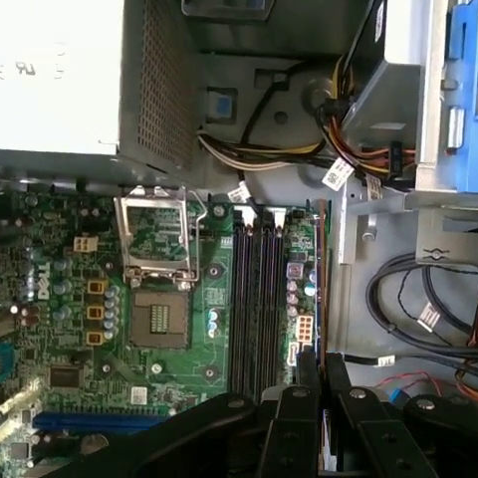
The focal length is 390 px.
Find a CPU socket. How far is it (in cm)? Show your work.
Location: (158, 317)
Edges: (130, 318), (188, 320)
Size in the image = sqrt((188 - 130)**2 + (320 - 318)**2) = 58 px
Real size ~ 4.1 cm
Depth = focal length * real size / size in the image = 390 * 4.1 / 58 = 27.6 cm
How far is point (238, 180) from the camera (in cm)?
28.7
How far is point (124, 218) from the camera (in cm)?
26.1
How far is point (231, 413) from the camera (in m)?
0.101
